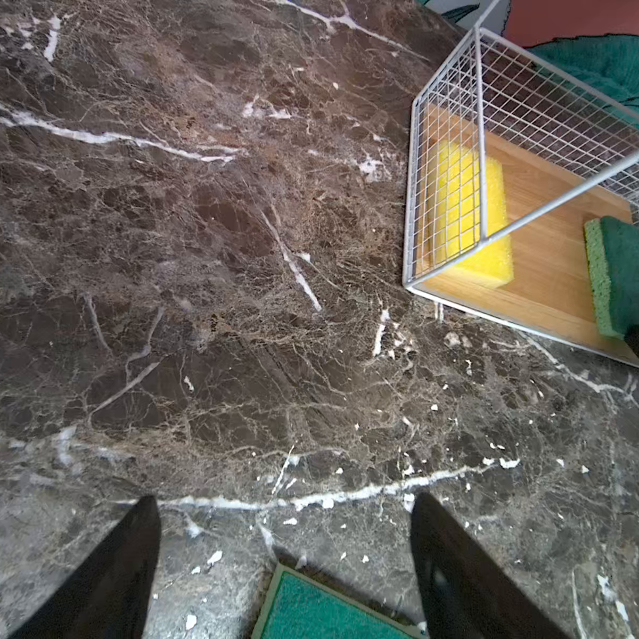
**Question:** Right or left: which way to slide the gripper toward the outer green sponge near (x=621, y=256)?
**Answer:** Should be right.

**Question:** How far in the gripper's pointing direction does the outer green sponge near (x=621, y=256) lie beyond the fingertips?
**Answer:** 11.1 in more.

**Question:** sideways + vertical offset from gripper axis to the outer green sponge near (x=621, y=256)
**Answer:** It's 13.4 in right and 1.2 in down in the gripper's frame.

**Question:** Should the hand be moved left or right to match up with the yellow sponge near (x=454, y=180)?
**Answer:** right

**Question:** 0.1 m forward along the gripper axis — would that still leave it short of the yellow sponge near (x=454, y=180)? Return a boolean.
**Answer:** True

